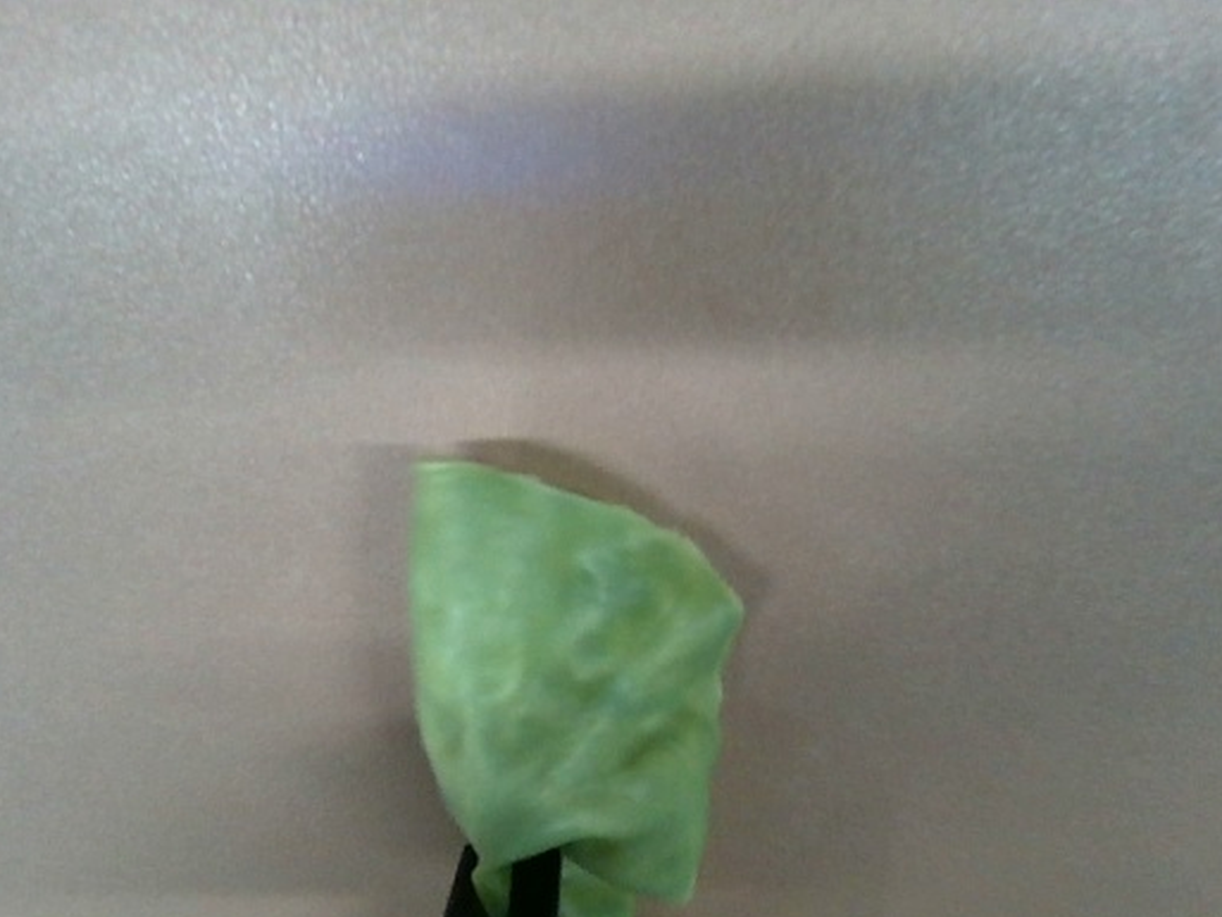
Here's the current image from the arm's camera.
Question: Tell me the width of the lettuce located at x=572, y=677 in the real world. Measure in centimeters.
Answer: 4.8 centimeters.

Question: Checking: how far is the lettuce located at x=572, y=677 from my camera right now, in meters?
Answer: 0.135 meters.

